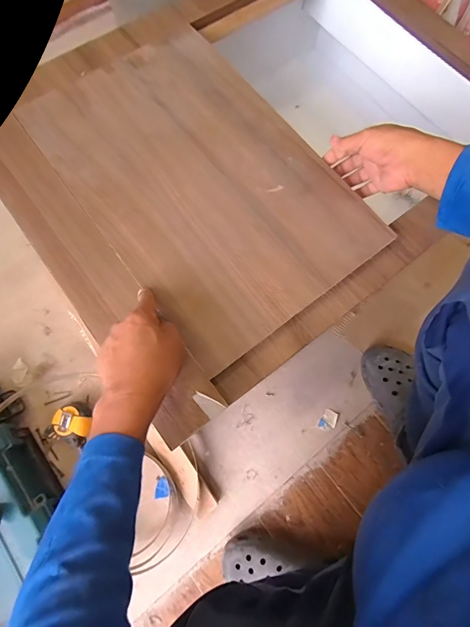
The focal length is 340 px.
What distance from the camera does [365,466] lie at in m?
0.639

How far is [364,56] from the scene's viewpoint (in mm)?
717

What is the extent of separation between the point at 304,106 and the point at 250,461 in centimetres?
82.9

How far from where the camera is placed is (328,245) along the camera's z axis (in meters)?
0.475

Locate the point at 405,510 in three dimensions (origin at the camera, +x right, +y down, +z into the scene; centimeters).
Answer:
(15.1, 17.5, 29.8)

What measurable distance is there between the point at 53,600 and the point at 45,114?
0.613 m

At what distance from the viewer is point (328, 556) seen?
609mm

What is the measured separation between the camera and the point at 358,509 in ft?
2.033

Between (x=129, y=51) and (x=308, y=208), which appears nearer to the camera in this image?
(x=308, y=208)

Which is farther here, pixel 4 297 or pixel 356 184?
pixel 4 297

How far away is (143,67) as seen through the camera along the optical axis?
55.4cm

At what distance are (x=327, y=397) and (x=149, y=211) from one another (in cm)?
47.5

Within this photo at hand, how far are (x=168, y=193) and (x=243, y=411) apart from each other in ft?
1.362

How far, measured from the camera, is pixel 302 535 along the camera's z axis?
1.991ft

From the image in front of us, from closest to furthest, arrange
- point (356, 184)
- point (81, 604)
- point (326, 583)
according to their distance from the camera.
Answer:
point (81, 604)
point (326, 583)
point (356, 184)

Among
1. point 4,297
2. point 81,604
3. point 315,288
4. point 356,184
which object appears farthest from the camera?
point 4,297

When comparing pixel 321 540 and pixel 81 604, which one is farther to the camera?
pixel 321 540

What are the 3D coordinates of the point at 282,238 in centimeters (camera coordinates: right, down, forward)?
(6.8, -10.6, 47.6)

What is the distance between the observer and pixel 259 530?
60.4 centimetres

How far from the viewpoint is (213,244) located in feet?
1.547

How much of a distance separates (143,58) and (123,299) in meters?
0.419

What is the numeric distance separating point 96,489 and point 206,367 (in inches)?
7.62

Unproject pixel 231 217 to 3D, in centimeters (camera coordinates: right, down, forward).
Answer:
(-0.6, -13.8, 48.1)
